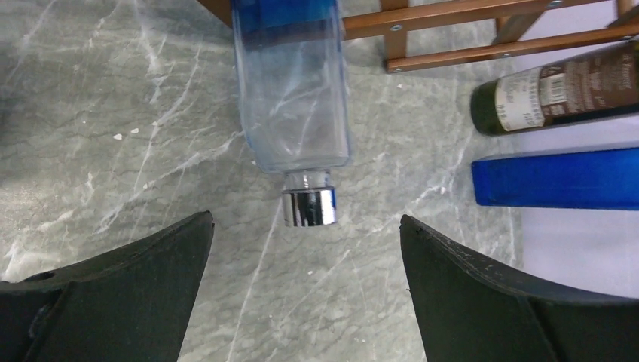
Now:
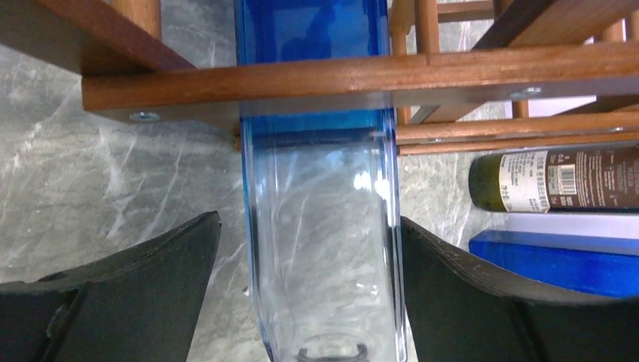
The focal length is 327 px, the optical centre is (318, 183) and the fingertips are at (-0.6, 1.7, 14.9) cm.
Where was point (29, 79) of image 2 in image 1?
out of view
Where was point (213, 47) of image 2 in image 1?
out of view
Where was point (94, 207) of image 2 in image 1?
[140, 80]
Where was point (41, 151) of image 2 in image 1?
[105, 37]
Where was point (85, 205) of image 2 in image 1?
[134, 78]
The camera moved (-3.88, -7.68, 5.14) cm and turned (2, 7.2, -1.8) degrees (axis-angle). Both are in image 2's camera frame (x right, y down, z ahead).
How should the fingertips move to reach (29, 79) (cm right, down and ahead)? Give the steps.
Match in image 1: out of view, so can't triangulate
Estimated depth ≈ 13.7 cm
Right of the camera ≈ -12.3 cm
Down from the camera ≈ -4.4 cm
Offset = (right, down, depth) - fingertips = (-12.3, -4.4, 13.7) - (-0.6, 1.7, 14.9) = (-11.7, -6.1, -1.2) cm
Between the fingers? no
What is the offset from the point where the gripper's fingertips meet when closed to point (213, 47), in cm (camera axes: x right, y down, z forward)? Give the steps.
Match in image 1: out of view, so can't triangulate
Estimated depth ≈ 19.2 cm
Right of the camera = (x - centre x) · depth / focal length = (213 - 318) · 19.2 / 327 = -6.2 cm
Down from the camera = (y - centre y) · depth / focal length = (47 - 183) · 19.2 / 327 = -8.0 cm
Offset = (right, down, depth) - fingertips = (-6.2, -8.0, 19.2) - (-0.6, 1.7, 14.9) = (-5.6, -9.7, 4.3) cm
Between the fingers? no
